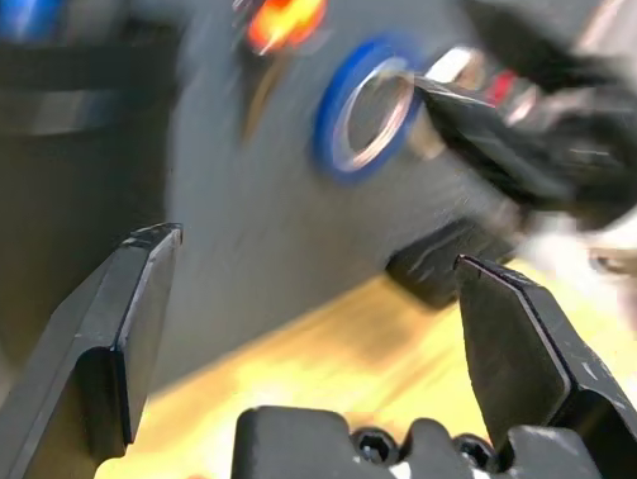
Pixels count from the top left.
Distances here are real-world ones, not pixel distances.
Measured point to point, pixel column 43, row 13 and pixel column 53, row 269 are 0.087 metres apart.
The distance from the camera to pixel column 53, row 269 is 0.145 metres.
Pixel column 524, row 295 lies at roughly 0.100 metres from the camera.
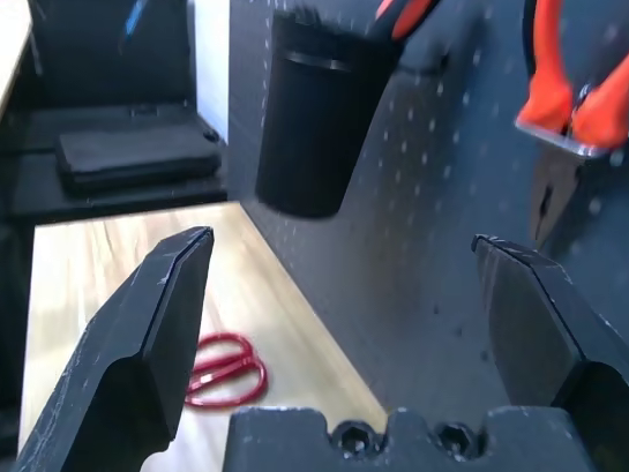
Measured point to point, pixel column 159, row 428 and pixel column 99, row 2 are 1.554 metres apart.
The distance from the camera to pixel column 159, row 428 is 0.093 metres.
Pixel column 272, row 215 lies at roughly 0.604 metres from the camera.
